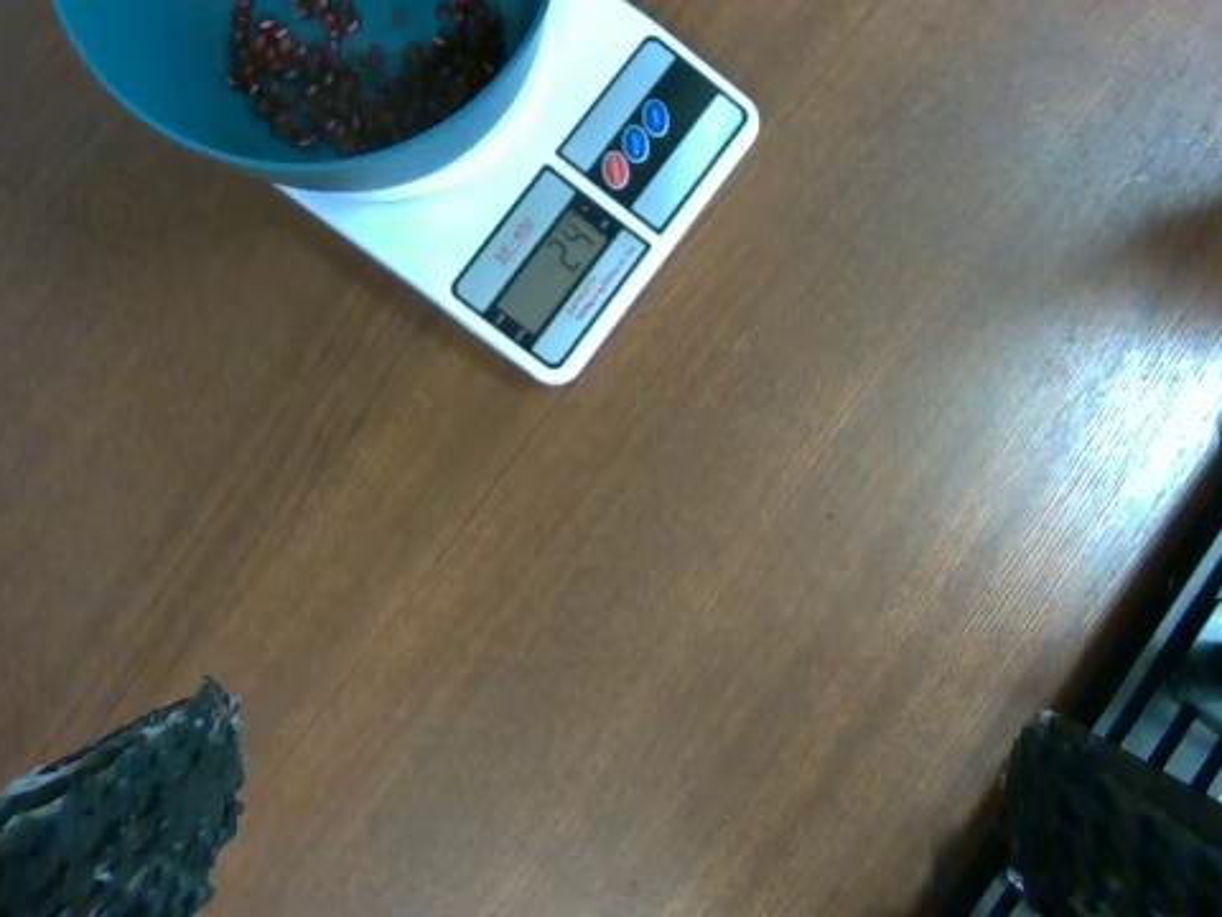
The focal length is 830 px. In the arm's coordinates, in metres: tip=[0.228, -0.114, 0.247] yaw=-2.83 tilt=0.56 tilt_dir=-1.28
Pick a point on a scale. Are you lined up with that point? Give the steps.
Scale: pixel (530, 238)
Spot straight below the gripper: (627, 604)
Error right in the image: about -0.042 m
Error up in the image: about 0.152 m
Image right, in the arm's axes = (cos(yaw), sin(yaw)) = (cos(-2.83), sin(-2.83)) = (-0.952, -0.307)
Image up, in the arm's axes = (-sin(yaw), cos(yaw)) = (0.307, -0.952)
Move = error right * image right + error up * image up = -0.042 * (-0.952, -0.307) + 0.152 * (0.307, -0.952) = (0.087, -0.132) m
Goal = tip + move = (0.228, -0.114) + (0.087, -0.132) = (0.315, -0.246) m
Distance to move = sqrt(0.087^2 + (-0.132)^2) = 0.158 m
Lined up (within 0.02 m)? 0.158 >= 0.02, so no
